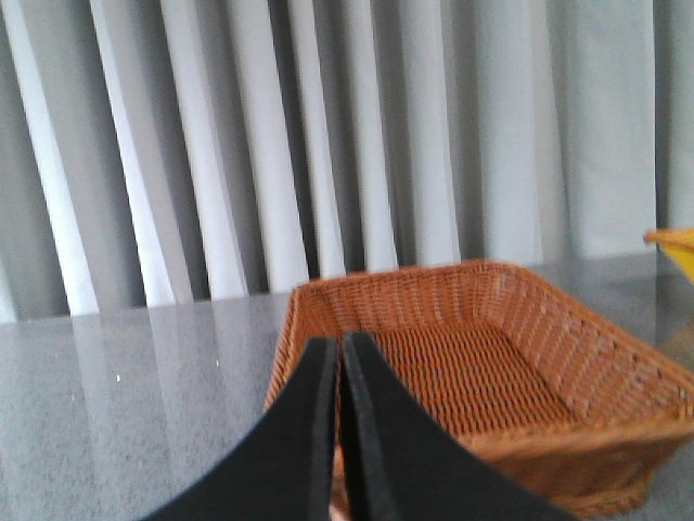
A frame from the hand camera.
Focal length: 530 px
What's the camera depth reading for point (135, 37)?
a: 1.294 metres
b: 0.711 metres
b: 0.711 metres
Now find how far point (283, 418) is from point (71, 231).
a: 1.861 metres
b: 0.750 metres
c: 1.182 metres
b: 0.750 metres
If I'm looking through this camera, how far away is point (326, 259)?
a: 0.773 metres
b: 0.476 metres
a: 0.773 metres
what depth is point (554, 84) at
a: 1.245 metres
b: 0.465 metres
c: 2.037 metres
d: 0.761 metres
d: 0.761 metres
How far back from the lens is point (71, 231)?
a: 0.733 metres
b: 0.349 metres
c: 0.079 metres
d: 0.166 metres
a: 0.733 metres
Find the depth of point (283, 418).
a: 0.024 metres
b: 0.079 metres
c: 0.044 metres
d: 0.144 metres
b: 0.079 metres
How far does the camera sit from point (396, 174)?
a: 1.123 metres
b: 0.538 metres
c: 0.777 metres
c: 0.777 metres
